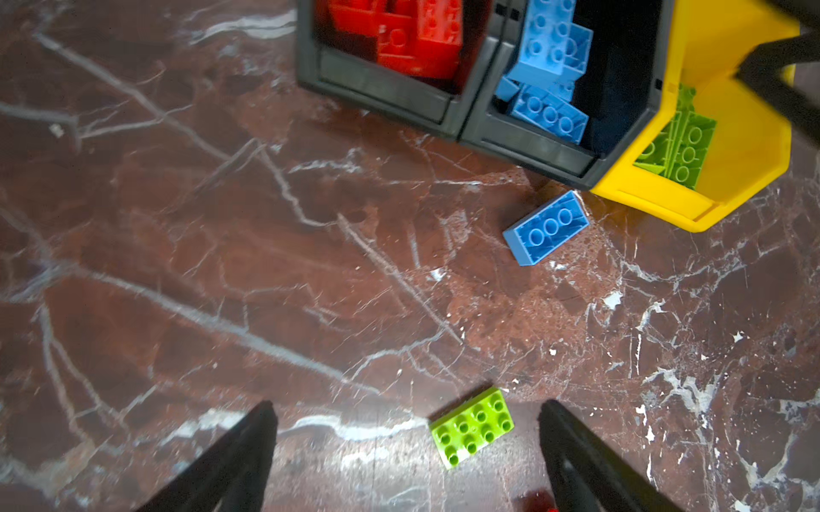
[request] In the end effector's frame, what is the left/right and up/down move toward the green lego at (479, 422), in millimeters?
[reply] right by 56 / down by 121
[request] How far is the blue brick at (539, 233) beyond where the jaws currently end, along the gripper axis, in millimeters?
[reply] 155
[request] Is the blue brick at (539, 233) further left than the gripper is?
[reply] No.
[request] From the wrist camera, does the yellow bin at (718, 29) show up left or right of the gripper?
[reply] right
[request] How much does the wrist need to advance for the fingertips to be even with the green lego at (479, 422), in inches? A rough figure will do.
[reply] 3
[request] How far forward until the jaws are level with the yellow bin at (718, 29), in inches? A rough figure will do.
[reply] 10
